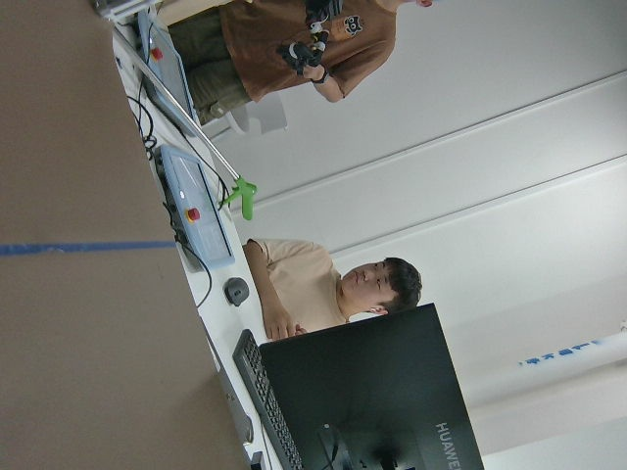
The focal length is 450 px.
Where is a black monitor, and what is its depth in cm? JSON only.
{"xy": [368, 394], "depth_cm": 78.7}
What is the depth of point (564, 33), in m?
2.441
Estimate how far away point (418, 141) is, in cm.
254.6
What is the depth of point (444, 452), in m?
0.793
